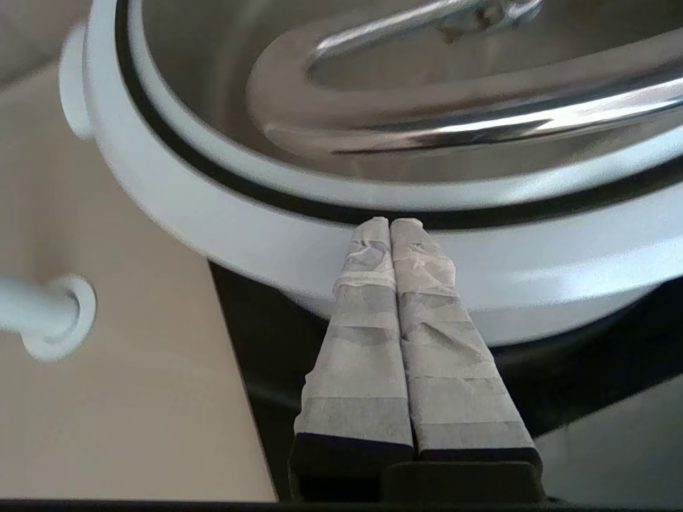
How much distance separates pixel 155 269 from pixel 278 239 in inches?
7.33

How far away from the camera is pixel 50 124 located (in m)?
0.38

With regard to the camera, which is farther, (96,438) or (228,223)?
(96,438)

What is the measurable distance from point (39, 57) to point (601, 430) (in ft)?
1.56

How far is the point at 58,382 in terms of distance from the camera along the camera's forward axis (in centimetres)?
28.9

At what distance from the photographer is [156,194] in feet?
0.54

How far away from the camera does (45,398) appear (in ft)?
0.94

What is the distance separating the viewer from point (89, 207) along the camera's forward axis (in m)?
0.34

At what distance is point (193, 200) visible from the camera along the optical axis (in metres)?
0.16

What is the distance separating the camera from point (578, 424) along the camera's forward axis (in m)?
0.22

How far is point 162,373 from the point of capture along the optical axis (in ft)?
0.91

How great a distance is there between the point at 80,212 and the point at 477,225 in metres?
0.31

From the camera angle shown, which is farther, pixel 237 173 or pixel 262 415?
pixel 262 415

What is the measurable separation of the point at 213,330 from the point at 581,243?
0.704ft

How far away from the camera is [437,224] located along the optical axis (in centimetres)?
14.0

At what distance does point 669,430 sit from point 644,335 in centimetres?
4.5

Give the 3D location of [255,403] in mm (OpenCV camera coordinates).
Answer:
(-48, 81, 257)

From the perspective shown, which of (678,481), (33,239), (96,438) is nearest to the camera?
(678,481)

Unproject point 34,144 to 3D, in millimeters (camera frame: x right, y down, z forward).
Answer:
(-246, -90, 378)

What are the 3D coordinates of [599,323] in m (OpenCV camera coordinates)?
(0.134, 0.035, 0.238)

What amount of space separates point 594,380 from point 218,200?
0.656 ft

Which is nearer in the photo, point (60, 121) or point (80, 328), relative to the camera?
point (80, 328)

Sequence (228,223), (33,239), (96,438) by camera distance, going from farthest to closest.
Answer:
1. (33,239)
2. (96,438)
3. (228,223)
